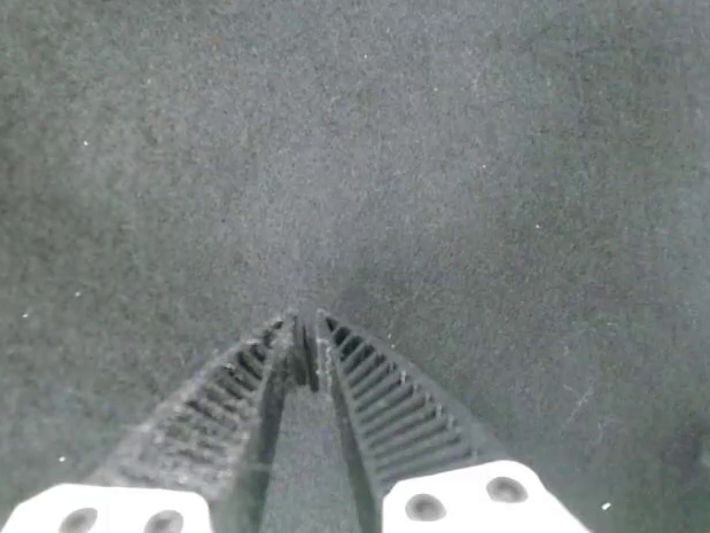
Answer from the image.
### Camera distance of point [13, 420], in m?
0.163 metres

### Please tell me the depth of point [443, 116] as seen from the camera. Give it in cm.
17.7 centimetres

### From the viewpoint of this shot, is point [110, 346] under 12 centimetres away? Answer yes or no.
no

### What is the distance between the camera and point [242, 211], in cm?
17.1 centimetres

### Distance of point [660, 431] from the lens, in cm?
17.8 centimetres

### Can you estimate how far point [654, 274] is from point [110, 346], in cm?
18.2 centimetres

